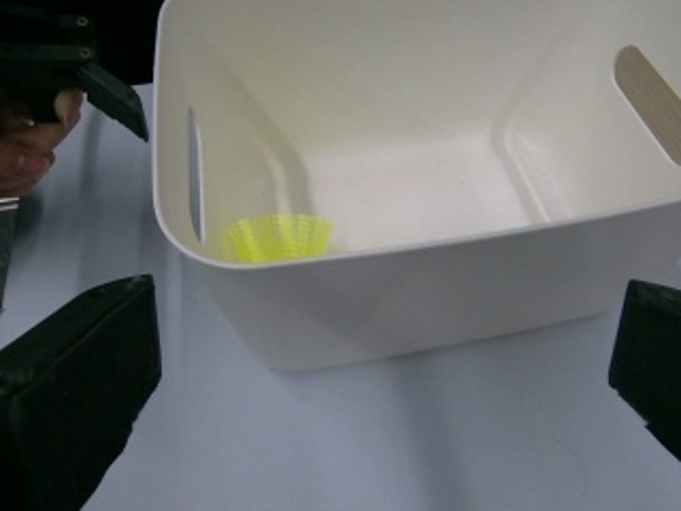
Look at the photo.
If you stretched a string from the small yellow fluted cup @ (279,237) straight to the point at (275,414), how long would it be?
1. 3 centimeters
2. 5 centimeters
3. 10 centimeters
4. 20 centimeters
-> 3
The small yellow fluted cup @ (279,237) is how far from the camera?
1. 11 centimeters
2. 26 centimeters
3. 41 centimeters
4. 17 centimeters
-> 2
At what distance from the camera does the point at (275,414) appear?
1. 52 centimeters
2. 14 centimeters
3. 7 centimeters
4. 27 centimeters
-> 4
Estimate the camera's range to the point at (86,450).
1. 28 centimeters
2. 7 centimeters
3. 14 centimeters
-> 2
